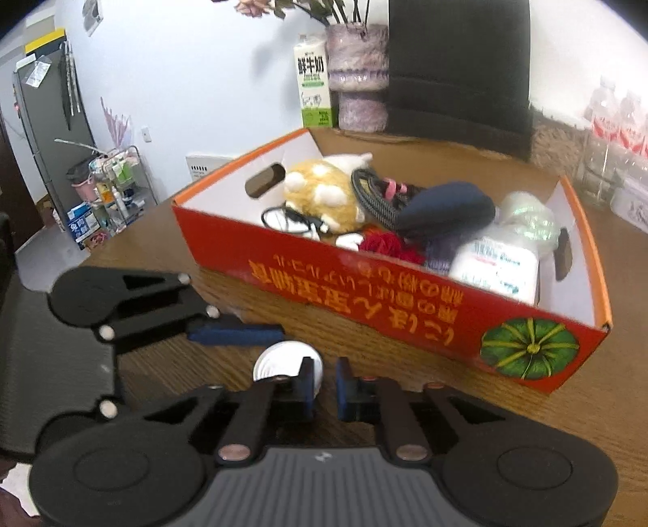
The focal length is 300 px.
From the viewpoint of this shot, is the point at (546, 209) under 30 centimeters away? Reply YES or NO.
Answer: YES
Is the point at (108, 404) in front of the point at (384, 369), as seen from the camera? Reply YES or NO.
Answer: YES
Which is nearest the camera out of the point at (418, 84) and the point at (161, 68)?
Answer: The point at (418, 84), it seems.
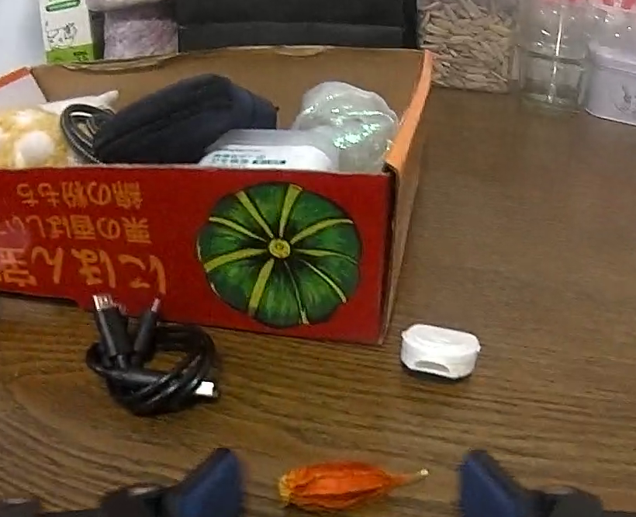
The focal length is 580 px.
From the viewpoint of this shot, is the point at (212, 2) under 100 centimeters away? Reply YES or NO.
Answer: YES
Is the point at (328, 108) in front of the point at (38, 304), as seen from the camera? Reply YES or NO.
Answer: NO
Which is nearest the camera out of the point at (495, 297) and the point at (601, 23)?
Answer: The point at (495, 297), it seems.
